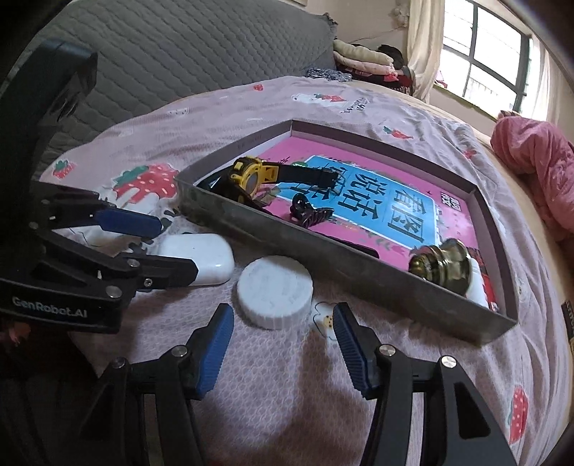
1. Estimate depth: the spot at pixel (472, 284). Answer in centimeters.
10.8 centimeters
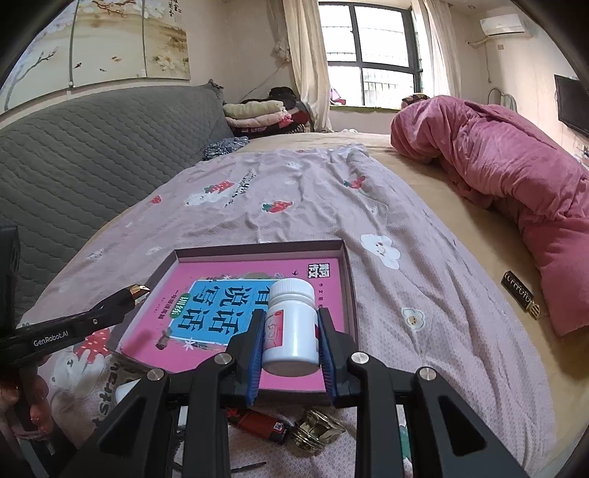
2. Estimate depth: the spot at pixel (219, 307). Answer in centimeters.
28.8 centimeters
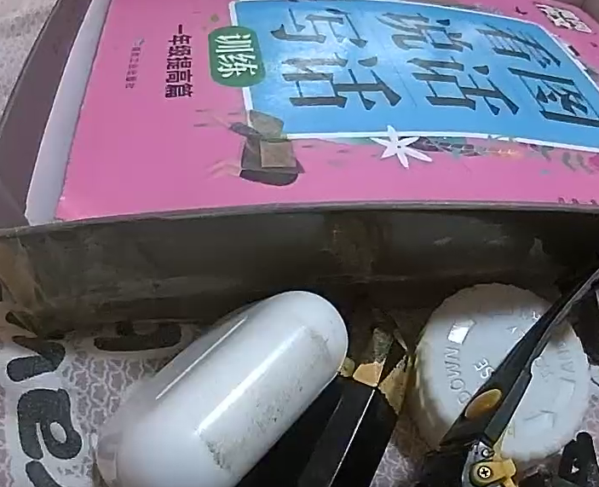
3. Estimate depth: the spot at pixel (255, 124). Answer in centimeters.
17.2 centimeters
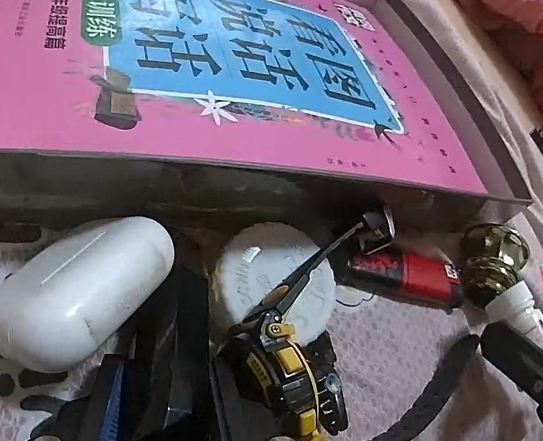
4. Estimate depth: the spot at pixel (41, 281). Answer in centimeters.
8.9 centimeters
